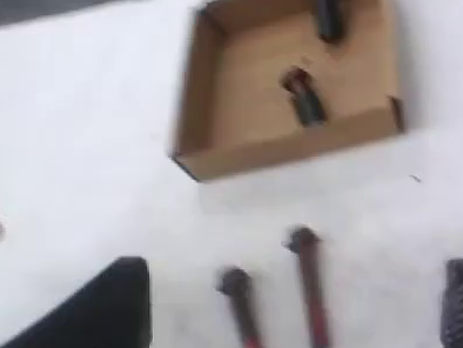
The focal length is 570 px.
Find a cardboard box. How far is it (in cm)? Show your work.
Position in the image: (237, 125)
Opposite edges: (183, 94), (394, 39)
Span in pixels = √((394 − 183)² + (94 − 39)²) = 218 px
True span ≈ 15.8 cm
Depth = focal length × true span ÷ span in pixels = 570 × 15.8 ÷ 218 = 41.3 cm
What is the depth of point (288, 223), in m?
0.365
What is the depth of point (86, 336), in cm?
8.7
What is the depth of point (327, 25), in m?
0.436
